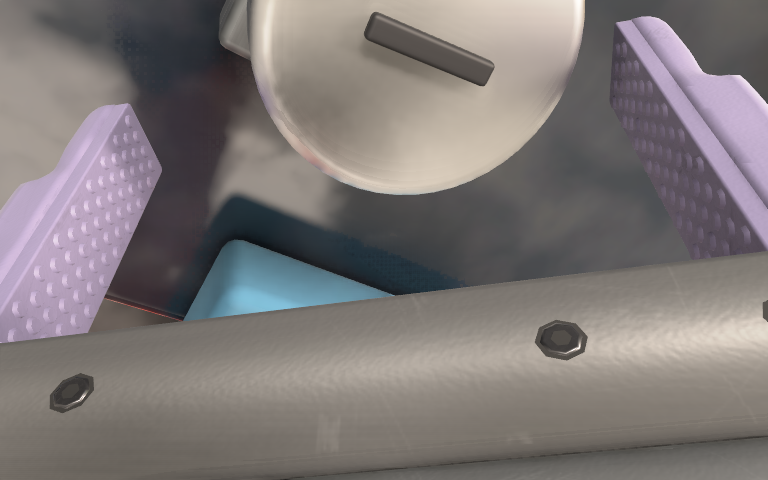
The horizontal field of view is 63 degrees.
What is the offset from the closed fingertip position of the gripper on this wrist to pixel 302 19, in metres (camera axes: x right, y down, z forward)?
(-0.011, -0.006, -0.038)

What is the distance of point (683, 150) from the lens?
106 millimetres

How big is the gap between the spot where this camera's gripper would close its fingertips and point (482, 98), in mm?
33

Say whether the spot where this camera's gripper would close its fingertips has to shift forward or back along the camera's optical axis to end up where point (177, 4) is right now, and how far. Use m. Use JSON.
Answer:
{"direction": "forward", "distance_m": 0.022}

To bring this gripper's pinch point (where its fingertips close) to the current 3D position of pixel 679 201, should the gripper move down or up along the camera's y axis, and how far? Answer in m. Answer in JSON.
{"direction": "down", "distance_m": 0.026}

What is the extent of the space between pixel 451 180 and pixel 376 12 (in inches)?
1.57

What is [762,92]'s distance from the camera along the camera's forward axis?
22.7cm

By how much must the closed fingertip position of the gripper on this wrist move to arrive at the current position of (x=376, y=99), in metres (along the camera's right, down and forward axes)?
(0.002, 0.005, -0.027)

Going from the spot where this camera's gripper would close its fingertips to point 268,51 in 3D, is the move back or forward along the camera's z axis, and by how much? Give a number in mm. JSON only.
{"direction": "back", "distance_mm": 36}

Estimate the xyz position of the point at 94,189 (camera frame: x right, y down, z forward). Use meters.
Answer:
(-0.059, -0.010, 0.128)

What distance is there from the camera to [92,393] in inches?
2.58

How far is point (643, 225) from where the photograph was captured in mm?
249

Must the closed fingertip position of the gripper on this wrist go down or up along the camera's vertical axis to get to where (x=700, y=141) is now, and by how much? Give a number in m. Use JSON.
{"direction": "down", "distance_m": 0.017}

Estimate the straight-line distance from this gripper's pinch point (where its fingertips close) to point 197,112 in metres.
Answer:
0.07

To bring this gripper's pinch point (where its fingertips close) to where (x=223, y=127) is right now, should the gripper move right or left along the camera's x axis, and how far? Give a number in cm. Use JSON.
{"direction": "left", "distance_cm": 4.5}

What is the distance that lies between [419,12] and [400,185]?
35 millimetres

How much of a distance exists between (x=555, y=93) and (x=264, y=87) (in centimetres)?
5.9

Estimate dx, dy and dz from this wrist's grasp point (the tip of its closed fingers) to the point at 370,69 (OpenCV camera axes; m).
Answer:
(0.001, 0.001, -0.030)

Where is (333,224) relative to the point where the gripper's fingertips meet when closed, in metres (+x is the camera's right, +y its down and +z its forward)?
(-0.014, 0.027, 0.069)

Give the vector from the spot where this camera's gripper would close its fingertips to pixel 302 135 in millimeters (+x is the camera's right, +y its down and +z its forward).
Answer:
(-12, 12, -26)
